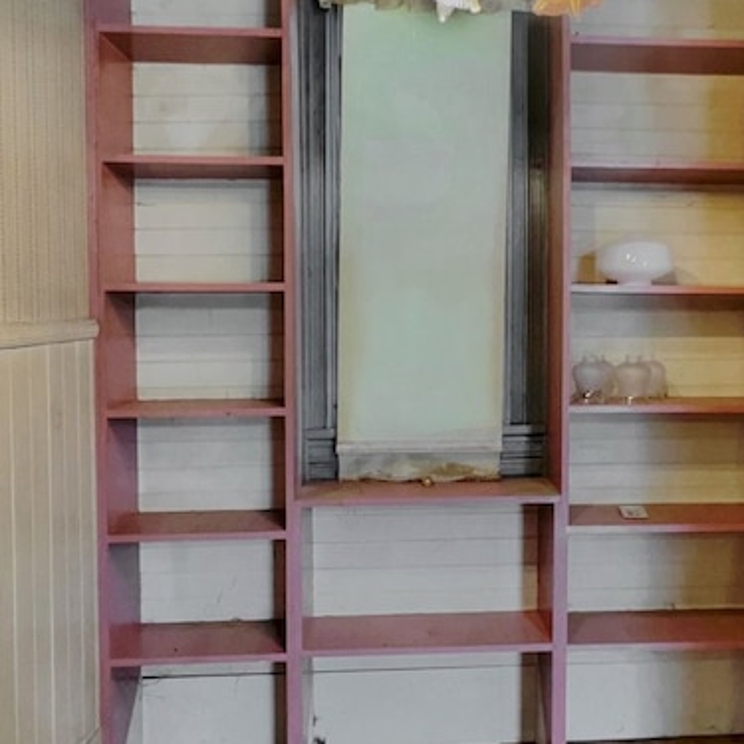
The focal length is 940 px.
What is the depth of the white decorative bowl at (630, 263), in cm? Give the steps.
Opposite edges: (595, 265), (673, 261)
Physical size ≈ 21.4 cm
Size in the image = √((673 - 595)² + (265 - 261)²) = 78 px
Distance = focal length · physical size / size in the image = 940 · 21.4 / 78 = 257.9 cm
